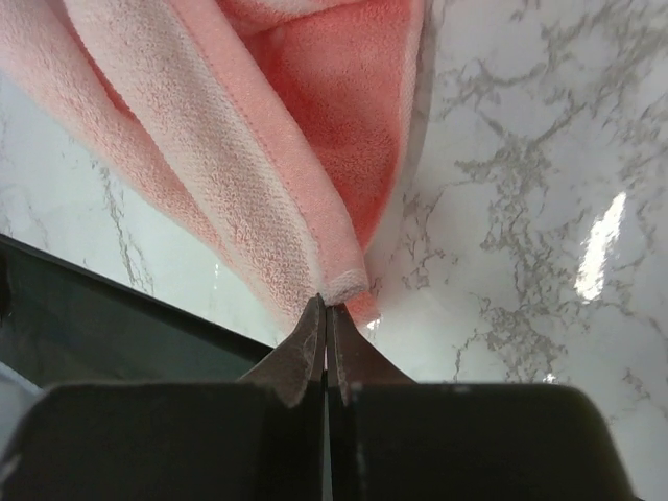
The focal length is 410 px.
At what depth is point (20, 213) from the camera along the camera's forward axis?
0.33m

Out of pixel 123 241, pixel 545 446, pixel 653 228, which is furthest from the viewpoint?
pixel 123 241

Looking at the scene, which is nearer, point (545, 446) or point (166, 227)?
point (545, 446)

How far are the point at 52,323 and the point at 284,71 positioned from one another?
0.951 ft

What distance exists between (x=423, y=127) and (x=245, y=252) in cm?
8.9

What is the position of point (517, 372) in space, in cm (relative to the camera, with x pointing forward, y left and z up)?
(16.7, -7.6, -5.0)

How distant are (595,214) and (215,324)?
0.20m

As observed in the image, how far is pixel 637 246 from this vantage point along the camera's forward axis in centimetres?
14.1

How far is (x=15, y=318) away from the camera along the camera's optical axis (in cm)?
35.7

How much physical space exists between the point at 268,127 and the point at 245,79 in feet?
0.07

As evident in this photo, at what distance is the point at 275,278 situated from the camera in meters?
0.16

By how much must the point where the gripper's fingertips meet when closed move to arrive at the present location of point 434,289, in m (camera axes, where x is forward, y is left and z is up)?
(0.029, -0.047, 0.004)

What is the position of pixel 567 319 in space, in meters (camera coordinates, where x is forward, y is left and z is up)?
(0.155, -0.090, -0.026)

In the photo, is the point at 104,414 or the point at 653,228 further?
the point at 653,228

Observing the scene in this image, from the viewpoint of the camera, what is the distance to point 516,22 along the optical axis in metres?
0.15

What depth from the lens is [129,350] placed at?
286mm

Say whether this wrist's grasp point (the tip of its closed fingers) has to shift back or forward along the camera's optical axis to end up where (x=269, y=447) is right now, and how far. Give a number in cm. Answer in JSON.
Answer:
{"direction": "back", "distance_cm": 10.9}

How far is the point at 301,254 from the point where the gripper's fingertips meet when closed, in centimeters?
2.2

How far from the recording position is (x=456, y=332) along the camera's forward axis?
17.7cm

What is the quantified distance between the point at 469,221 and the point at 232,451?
15.2 centimetres

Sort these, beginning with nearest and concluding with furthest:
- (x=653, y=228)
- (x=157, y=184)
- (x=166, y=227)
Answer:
(x=653, y=228) < (x=157, y=184) < (x=166, y=227)

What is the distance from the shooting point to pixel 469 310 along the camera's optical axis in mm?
172

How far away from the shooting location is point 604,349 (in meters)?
0.15

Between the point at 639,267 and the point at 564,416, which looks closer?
the point at 564,416

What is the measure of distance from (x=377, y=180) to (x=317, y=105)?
0.138 feet

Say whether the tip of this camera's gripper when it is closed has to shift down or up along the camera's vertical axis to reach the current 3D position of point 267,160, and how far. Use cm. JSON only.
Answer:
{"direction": "up", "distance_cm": 5.4}

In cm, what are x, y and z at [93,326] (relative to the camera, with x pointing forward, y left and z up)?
(30.3, 17.9, -5.6)
